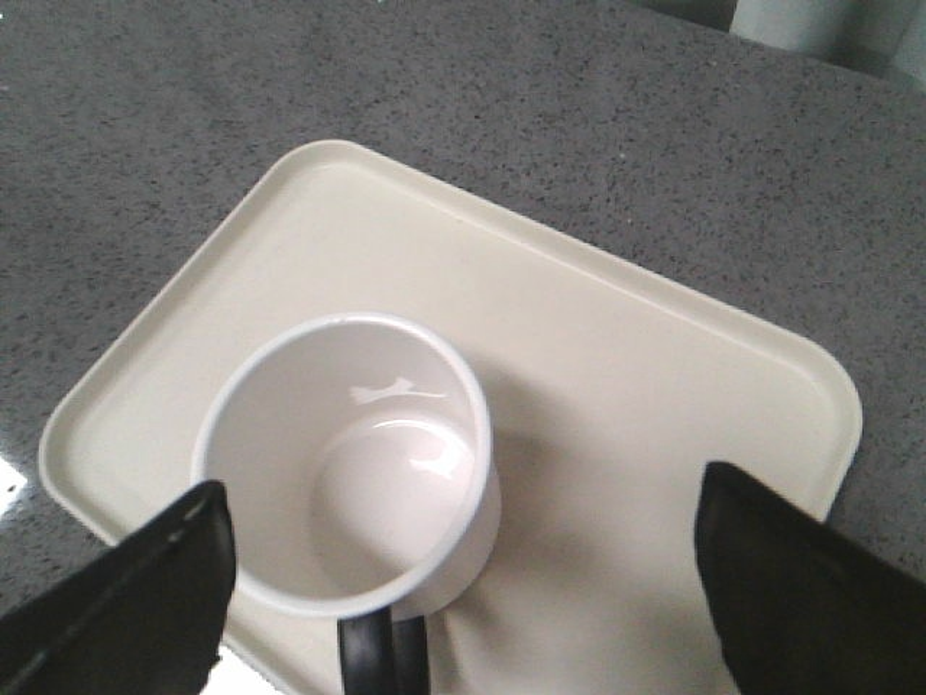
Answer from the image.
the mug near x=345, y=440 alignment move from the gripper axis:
left by 5 cm and down by 9 cm
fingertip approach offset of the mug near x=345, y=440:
18 cm
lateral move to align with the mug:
left by 5 cm
